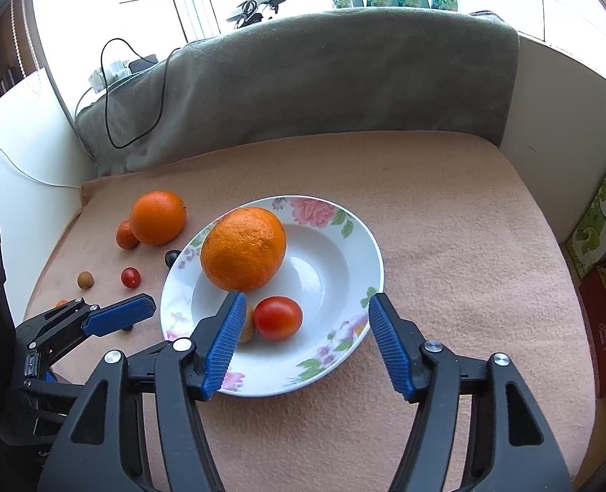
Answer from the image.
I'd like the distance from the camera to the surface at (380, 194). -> 25.1cm.
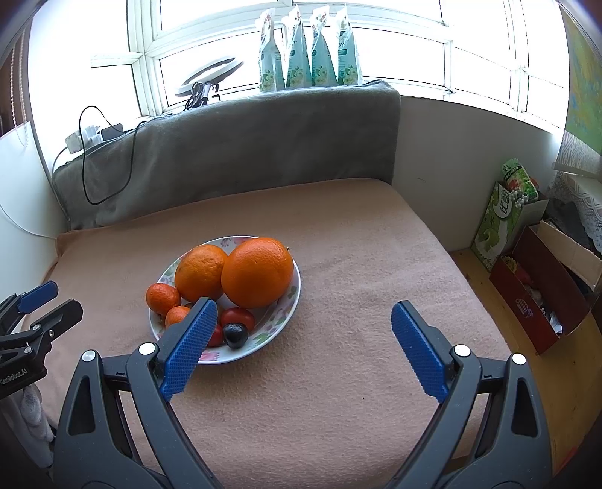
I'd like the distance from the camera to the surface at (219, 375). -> 18.2cm.
